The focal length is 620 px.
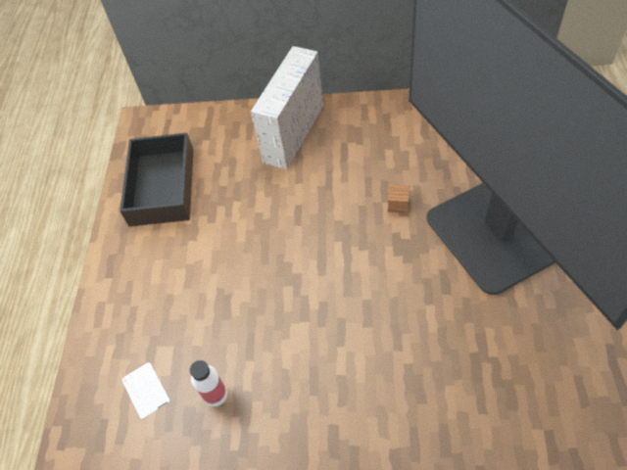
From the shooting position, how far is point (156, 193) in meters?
1.333

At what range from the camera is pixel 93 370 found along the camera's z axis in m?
1.121

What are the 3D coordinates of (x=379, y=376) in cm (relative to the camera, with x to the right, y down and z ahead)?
(11.3, 24.3, 106.8)

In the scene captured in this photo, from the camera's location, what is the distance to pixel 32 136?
104.43 inches

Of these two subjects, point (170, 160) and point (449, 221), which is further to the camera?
point (170, 160)

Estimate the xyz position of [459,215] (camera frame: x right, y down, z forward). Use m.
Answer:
(0.288, -0.038, 1.224)

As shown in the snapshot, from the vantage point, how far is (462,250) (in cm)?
118.0

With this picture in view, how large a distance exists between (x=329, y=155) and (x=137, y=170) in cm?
42.5

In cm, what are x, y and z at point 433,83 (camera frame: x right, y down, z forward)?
(21.7, -27.4, 112.8)

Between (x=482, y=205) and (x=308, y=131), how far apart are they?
419mm

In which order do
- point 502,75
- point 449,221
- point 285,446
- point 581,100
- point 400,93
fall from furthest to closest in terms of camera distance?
1. point 400,93
2. point 449,221
3. point 285,446
4. point 502,75
5. point 581,100

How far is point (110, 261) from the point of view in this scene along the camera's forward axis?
124.9cm

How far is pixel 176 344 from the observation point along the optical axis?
3.724 feet

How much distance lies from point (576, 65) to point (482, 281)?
0.471 meters

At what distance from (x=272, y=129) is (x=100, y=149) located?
1.559 m

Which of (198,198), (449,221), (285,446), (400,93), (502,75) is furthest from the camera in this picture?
(400,93)

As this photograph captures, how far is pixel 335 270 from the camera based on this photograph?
1191mm

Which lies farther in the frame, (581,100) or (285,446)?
(285,446)

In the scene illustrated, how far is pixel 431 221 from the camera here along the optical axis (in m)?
1.222

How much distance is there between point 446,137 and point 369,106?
29.8 centimetres

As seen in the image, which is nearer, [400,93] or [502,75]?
[502,75]

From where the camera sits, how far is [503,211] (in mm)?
1125

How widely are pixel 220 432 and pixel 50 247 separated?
1550 millimetres
